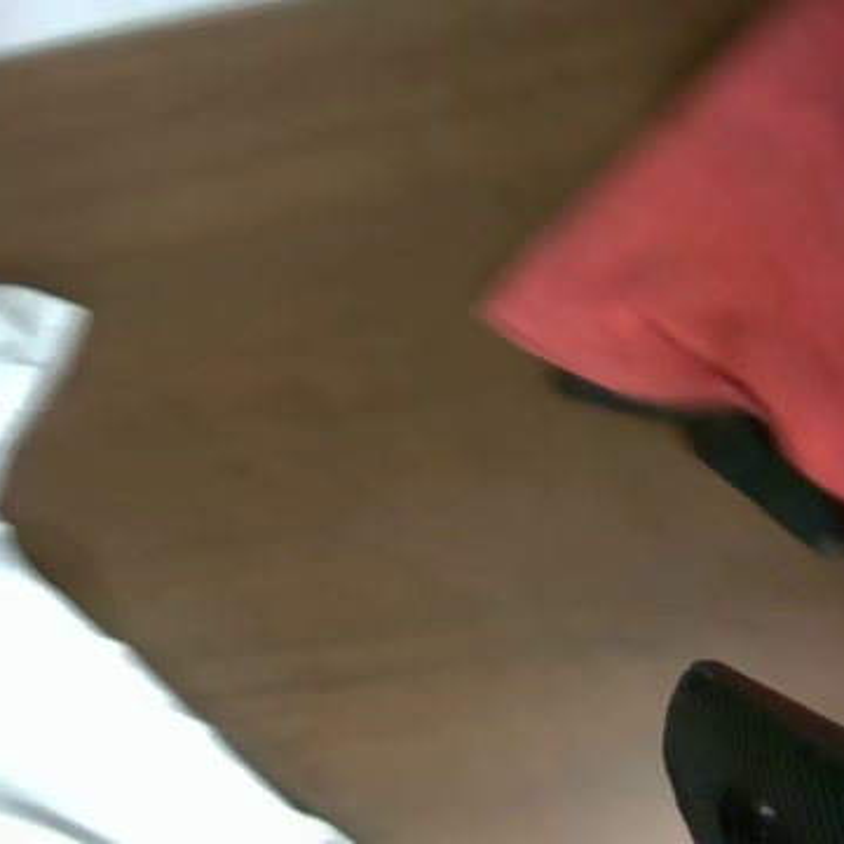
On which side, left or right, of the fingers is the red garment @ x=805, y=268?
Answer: Right.
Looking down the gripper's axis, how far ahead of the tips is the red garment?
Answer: Around 32.3 cm.
